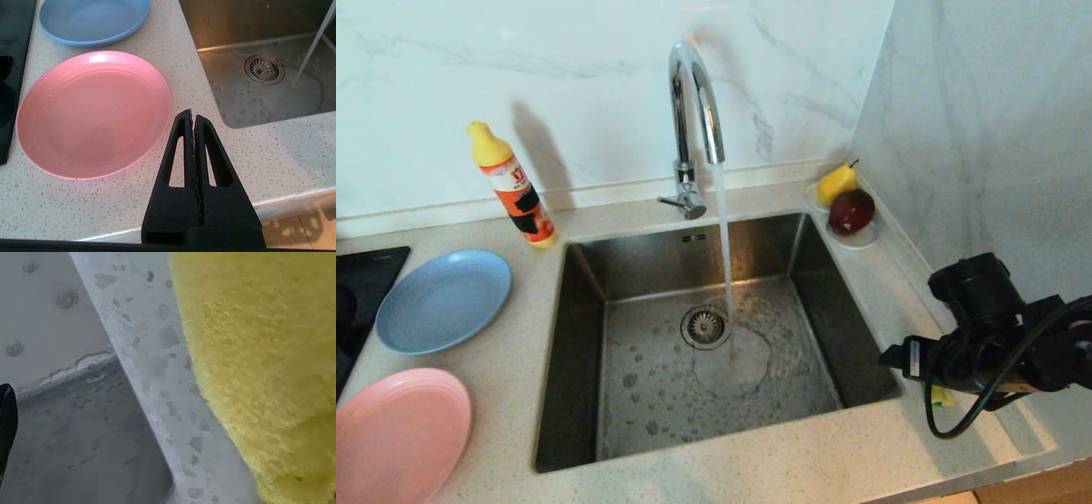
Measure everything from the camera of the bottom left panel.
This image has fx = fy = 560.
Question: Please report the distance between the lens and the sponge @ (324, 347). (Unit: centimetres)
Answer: 10.8

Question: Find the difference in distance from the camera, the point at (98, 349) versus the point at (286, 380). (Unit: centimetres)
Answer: 24.8

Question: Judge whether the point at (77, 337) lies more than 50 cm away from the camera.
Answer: no

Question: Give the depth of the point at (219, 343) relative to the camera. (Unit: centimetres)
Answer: 11.1

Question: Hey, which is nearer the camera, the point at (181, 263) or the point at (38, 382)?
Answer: point at (181, 263)

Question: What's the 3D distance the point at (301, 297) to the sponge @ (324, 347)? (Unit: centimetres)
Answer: 1.1

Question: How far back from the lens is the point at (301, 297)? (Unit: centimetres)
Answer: 10.7

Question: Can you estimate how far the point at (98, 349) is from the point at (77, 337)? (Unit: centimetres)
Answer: 1.5

